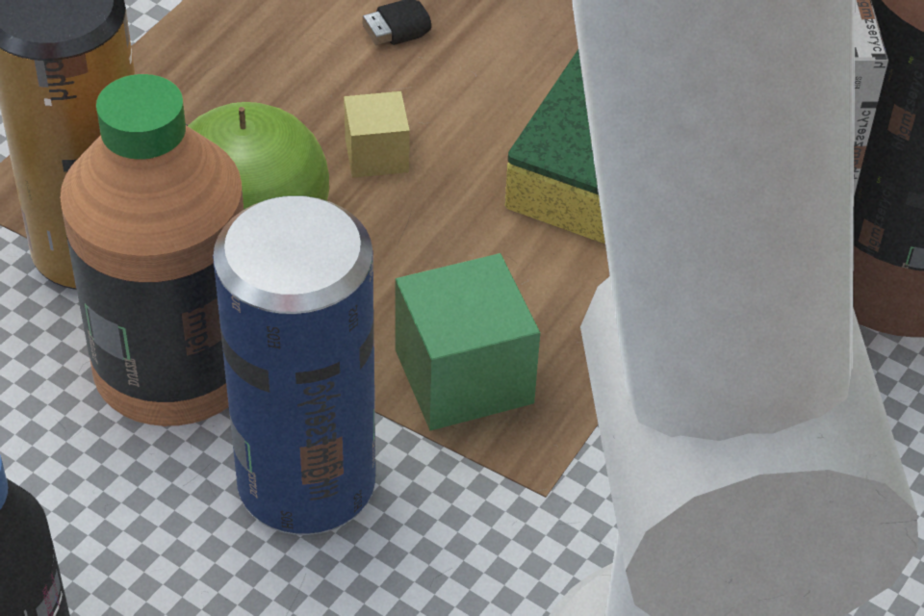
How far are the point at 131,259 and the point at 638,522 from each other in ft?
0.821

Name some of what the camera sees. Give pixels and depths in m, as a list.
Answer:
- block (466, 341): 0.724 m
- plug (397, 22): 0.896 m

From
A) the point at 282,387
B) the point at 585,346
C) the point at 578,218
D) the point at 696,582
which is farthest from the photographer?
the point at 578,218

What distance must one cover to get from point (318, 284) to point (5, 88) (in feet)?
0.570

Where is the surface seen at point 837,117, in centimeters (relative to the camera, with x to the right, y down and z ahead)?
(8.4, -4.2, 42.6)

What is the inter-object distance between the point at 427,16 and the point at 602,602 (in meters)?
0.347

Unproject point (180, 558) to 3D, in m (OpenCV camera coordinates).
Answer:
(-0.105, 0.093, 0.709)

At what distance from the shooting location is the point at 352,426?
677 mm

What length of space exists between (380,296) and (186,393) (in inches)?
4.03

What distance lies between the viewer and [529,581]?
707mm

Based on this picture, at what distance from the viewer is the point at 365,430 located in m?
0.688

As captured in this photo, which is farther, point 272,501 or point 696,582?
point 272,501

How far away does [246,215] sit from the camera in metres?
0.642

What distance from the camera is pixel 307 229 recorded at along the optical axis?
638mm

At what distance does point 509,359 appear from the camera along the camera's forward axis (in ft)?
2.409

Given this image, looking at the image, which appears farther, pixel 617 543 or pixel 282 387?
pixel 282 387

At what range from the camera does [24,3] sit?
71.0 centimetres

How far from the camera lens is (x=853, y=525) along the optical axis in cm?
50.5
